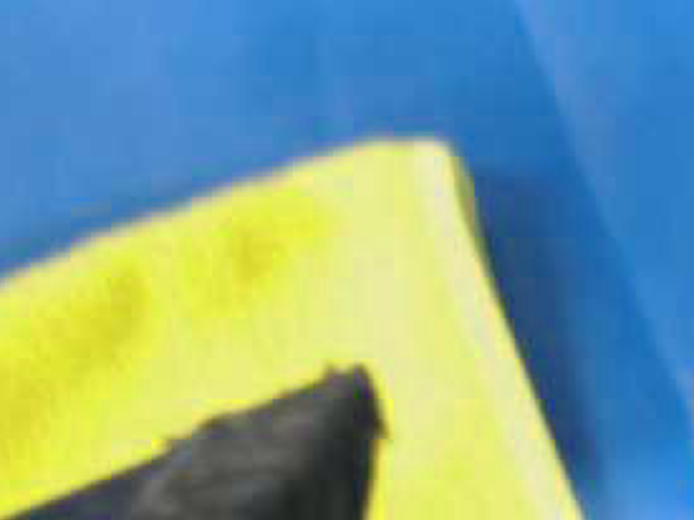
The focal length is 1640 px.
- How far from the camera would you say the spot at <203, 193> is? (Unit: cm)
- I'd say 26.4 centimeters.
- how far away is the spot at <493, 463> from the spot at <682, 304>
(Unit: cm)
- I get 4.0 centimeters.
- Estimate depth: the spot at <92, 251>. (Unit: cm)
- 26.1 centimeters, roughly.
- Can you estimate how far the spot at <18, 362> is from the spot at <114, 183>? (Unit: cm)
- Around 3.2 centimeters.
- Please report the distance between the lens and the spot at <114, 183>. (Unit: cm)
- I'd say 26.5 centimeters.
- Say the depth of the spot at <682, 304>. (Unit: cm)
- Roughly 25.9 centimeters from the viewpoint.
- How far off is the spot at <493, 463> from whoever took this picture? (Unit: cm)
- It's roughly 25.3 centimeters from the lens.
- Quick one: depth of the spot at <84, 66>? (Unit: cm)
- I'd estimate 27.0 centimeters.
